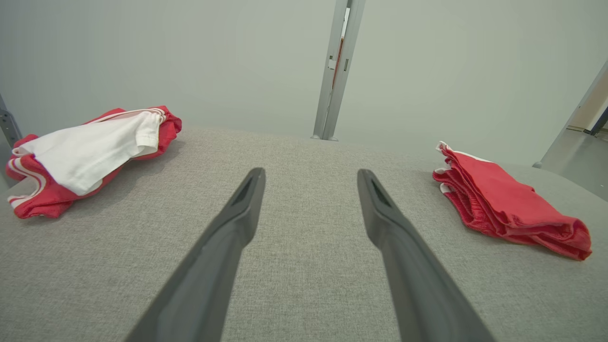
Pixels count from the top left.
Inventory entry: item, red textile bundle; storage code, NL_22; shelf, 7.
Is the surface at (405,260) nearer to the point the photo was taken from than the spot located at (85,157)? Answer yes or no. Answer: Yes.
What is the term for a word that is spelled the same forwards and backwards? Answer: A palindrome
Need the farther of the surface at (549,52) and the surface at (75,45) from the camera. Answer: The surface at (549,52).
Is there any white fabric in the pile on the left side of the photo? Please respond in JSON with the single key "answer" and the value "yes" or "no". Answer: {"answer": "yes"}
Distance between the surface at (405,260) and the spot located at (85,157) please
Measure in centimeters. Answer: 29.6cm.
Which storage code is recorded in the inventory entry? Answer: NL_22
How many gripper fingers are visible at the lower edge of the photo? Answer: Two gripper fingers
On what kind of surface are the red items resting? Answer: A grey, textured surface
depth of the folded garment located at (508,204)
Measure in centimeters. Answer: 27.9cm.
